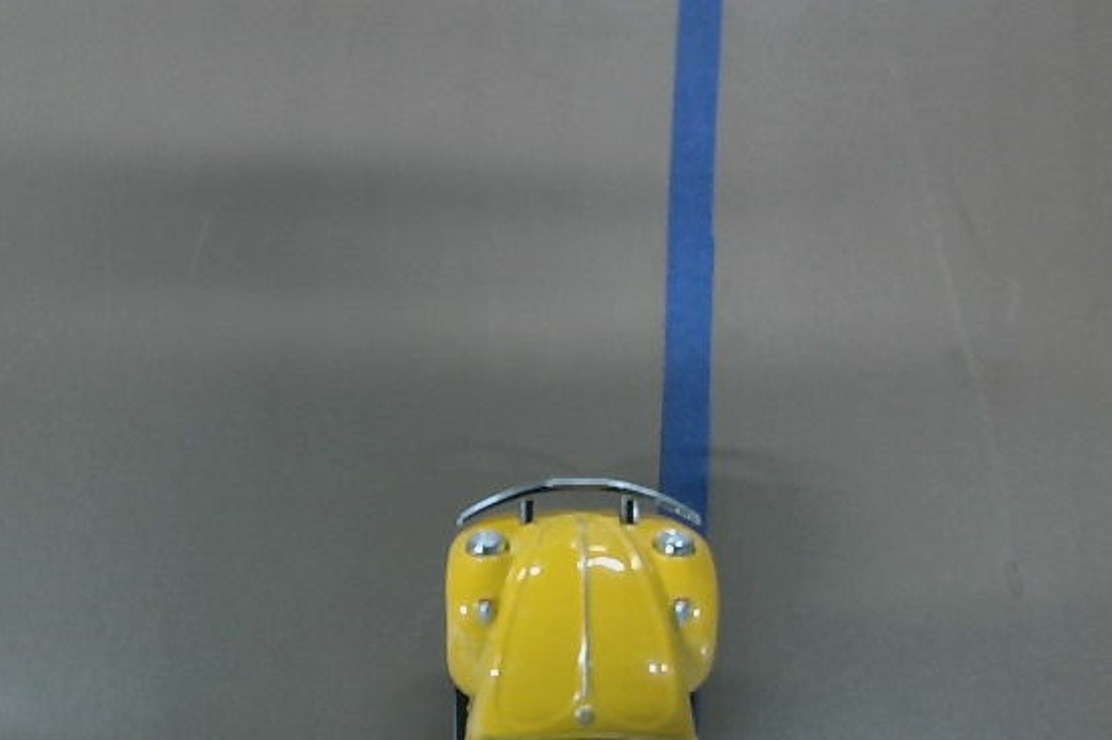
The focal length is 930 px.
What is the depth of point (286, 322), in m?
0.21
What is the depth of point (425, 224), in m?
0.21
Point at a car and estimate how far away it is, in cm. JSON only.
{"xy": [582, 604], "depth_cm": 14.8}
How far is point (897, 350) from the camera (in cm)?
20.9
